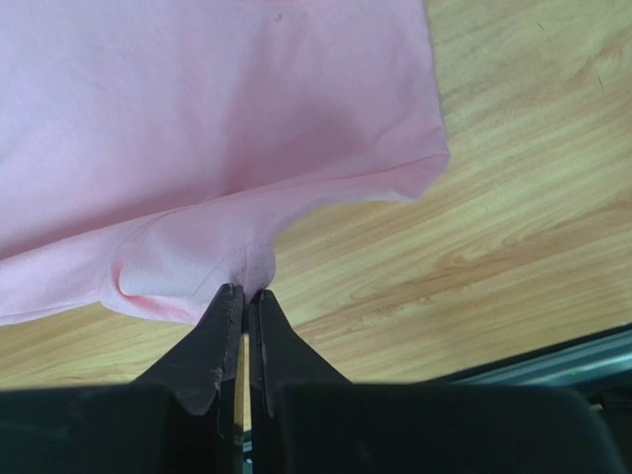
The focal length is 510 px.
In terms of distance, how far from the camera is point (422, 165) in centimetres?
29.1

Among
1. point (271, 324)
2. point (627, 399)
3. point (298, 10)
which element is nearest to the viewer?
point (271, 324)

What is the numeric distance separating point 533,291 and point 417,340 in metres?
0.07

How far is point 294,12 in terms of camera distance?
10.49 inches

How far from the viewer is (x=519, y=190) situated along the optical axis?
0.29 metres

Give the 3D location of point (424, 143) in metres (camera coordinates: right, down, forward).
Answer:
(0.057, -0.051, 0.287)

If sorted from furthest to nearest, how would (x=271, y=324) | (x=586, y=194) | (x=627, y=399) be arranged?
(x=627, y=399)
(x=586, y=194)
(x=271, y=324)

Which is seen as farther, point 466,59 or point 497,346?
point 497,346

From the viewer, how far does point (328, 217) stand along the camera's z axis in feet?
1.01

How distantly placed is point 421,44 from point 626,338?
0.700 feet

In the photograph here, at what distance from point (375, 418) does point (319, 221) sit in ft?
0.91

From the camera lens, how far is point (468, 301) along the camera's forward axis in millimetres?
322

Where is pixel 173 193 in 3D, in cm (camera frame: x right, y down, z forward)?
(-8.9, -2.7, 31.0)

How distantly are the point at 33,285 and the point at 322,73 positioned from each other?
9.55 inches

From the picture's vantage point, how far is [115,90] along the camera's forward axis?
0.29m

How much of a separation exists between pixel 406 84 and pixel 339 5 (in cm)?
5.3

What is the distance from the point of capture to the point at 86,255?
325 millimetres

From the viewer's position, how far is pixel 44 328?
357mm

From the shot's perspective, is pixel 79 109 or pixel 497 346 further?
pixel 497 346

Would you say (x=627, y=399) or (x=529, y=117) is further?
(x=627, y=399)

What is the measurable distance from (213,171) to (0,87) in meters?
0.14

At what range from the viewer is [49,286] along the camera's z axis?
33.7 centimetres

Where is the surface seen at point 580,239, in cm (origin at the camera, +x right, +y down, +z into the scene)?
(14.5, 0.1, 30.3)
